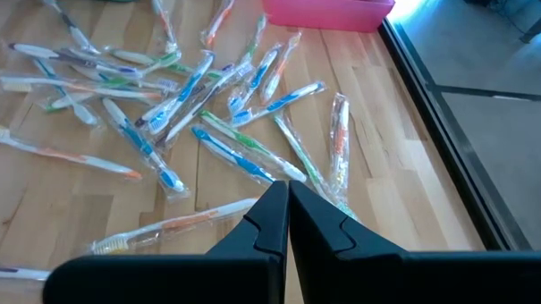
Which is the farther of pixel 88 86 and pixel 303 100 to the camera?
pixel 303 100

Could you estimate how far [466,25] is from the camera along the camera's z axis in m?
2.610

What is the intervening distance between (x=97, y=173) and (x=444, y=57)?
2576 mm

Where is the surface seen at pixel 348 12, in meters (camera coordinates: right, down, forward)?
(0.149, -0.269, 0.552)

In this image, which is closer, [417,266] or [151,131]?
[417,266]

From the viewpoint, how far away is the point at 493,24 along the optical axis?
2.714 m

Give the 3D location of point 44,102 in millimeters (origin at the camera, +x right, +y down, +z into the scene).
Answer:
(-286, -63, 359)

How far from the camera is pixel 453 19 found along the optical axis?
263.8cm

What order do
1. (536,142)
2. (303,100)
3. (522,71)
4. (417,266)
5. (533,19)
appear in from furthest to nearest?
(533,19)
(522,71)
(536,142)
(303,100)
(417,266)

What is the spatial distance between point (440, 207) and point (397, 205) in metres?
0.063

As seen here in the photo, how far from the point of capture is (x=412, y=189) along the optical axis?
398 mm

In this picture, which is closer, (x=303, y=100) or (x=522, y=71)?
(x=303, y=100)

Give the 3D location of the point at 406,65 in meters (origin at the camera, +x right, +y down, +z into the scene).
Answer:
(0.251, -0.160, 0.535)

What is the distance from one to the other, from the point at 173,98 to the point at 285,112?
6.28 inches

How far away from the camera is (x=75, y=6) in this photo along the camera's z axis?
476 mm

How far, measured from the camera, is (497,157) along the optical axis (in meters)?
1.720

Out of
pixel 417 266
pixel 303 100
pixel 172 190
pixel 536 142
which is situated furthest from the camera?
pixel 536 142

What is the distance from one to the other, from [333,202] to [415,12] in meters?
2.871

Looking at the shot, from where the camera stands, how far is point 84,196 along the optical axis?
308mm

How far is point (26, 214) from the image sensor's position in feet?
0.941

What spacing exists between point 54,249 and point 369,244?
12.60 inches

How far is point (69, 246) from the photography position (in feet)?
0.915

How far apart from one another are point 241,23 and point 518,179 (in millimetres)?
1876
